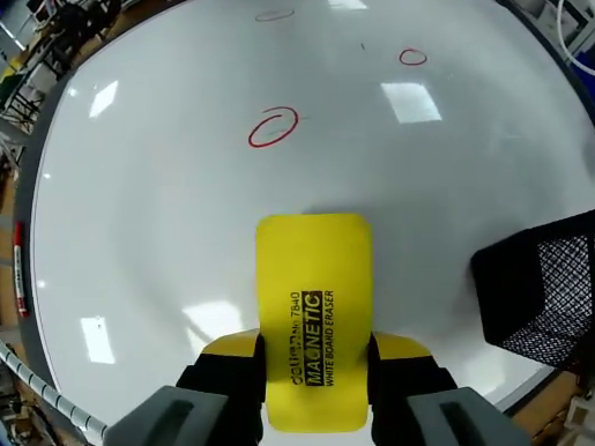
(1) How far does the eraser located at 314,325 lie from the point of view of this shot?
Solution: about 0.092 meters
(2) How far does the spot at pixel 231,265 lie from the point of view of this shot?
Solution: about 0.147 meters
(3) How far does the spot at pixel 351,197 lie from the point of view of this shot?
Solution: about 0.149 meters
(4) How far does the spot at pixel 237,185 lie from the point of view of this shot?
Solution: about 0.157 meters
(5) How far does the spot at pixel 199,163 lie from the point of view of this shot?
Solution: about 0.163 meters
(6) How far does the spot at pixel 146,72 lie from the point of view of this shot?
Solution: about 0.195 meters
